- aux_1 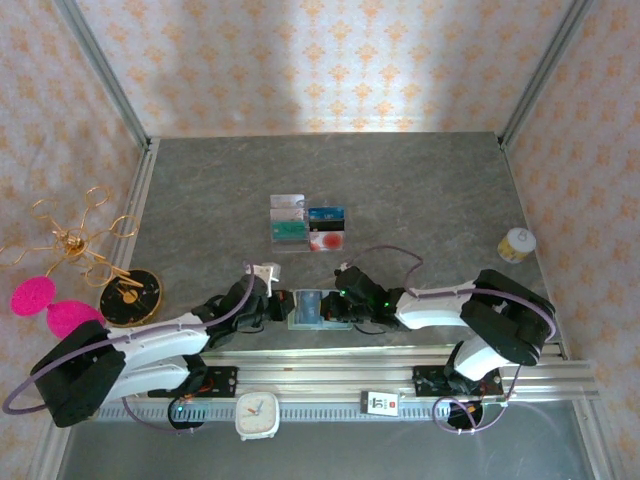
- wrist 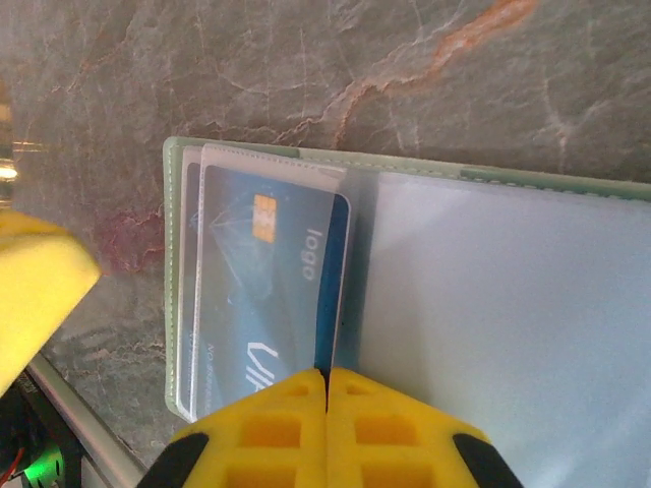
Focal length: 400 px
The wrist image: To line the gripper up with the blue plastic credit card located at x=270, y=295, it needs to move 1.7 centimetres to the left.
